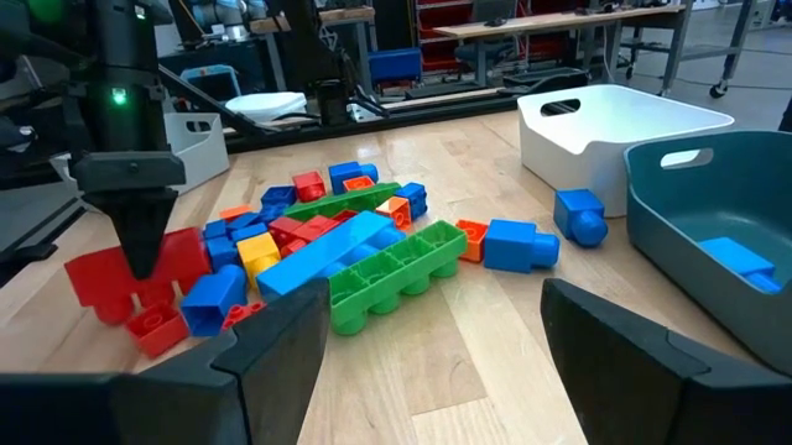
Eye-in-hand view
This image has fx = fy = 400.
Operator: Pick the one closer to the gripper's fingertips: the orange brick at (474, 229) or the teal plastic bin at (708, 193)?
Robot: the orange brick
Operator: Can you confirm whether the small red block at (155, 326) is to the right of the gripper? Return a boolean.
Robot: false
Operator: Is the small blue block at (411, 192) on the right-hand or left-hand side of the teal plastic bin at (708, 193) in this picture?
Robot: left
Operator: Assess: does a 300 millimeters forward motion of the gripper take the fingertips past the small red block at (155, 326)? Return a boolean.
Robot: true
Operator: To reach the orange brick at (474, 229) in this image, which way should the small red block at (155, 326) go vertically?
Robot: up
